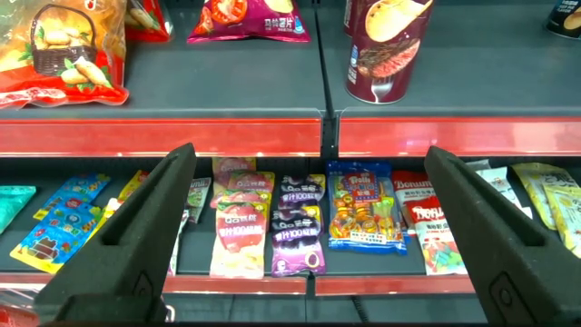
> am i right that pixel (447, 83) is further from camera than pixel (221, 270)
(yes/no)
no
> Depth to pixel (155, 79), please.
34.4 centimeters
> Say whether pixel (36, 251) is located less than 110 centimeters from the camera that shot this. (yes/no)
yes
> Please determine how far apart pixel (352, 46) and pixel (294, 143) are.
11.1 centimeters
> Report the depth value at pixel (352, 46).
29.0 centimeters
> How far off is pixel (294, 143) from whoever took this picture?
29.8 centimeters
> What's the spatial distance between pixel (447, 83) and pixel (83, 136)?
39.2 centimeters
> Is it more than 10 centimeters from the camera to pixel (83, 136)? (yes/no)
yes
